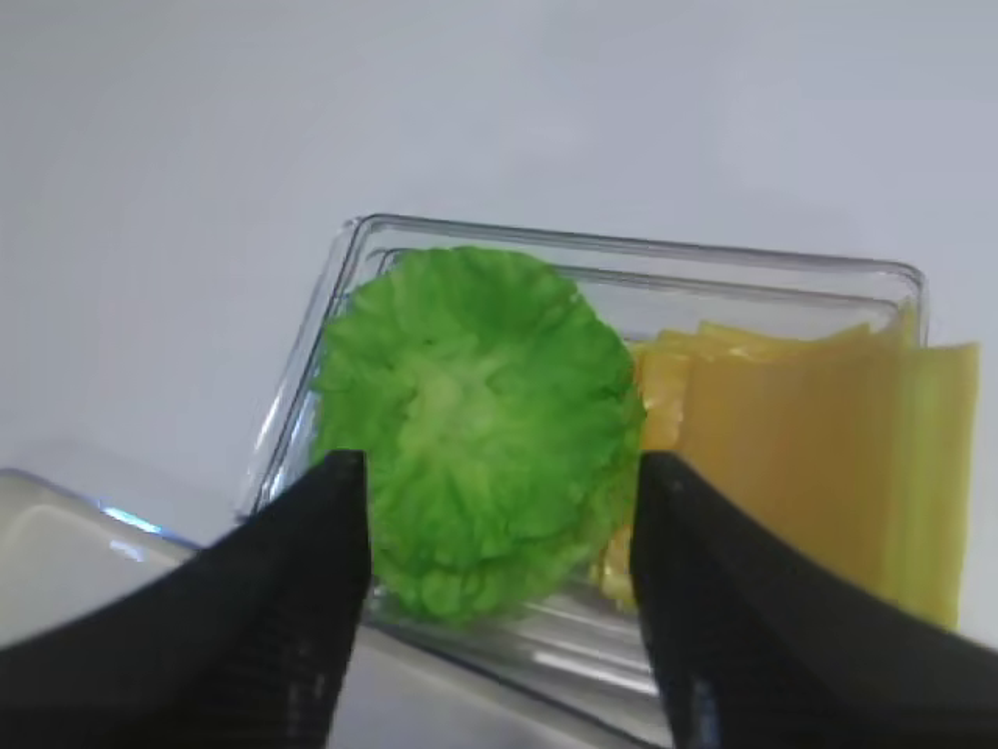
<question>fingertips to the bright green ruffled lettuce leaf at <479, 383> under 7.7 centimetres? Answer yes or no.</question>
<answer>No</answer>
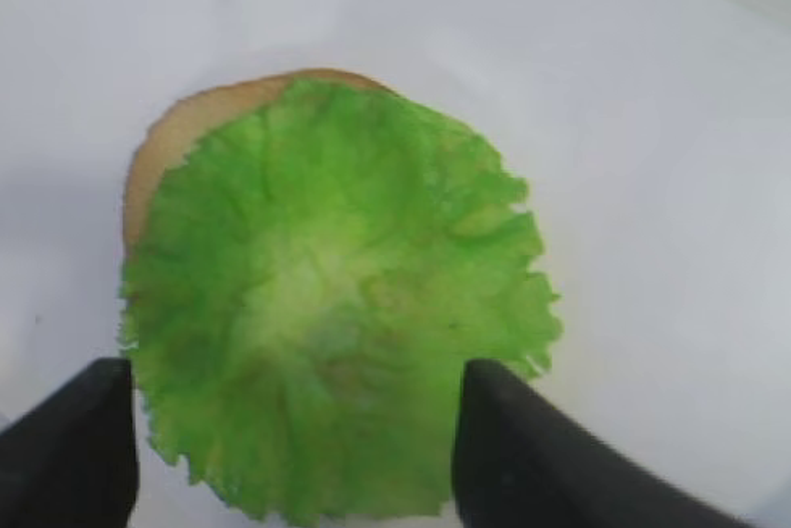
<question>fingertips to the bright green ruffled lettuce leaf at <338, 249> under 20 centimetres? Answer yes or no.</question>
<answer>Yes</answer>
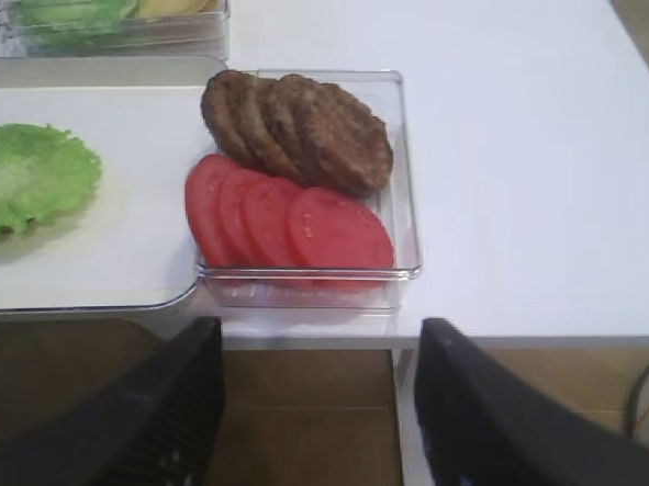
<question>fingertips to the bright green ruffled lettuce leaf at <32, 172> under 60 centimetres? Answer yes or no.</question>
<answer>Yes</answer>
